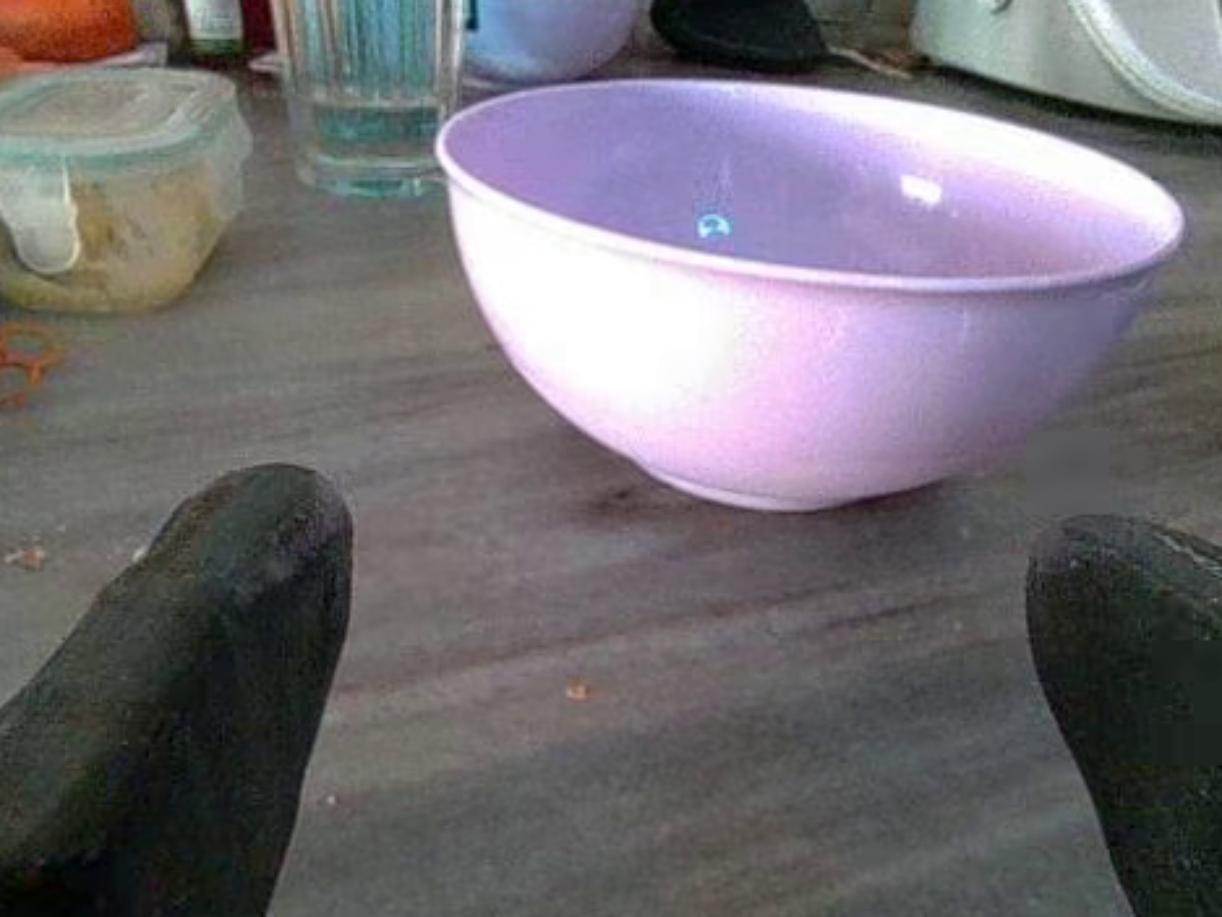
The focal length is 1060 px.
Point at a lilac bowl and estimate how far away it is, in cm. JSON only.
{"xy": [797, 296], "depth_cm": 15.5}
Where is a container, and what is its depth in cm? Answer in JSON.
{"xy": [95, 178], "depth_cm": 25.0}
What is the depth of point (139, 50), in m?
0.543
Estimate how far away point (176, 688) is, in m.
0.064
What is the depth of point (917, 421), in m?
0.168
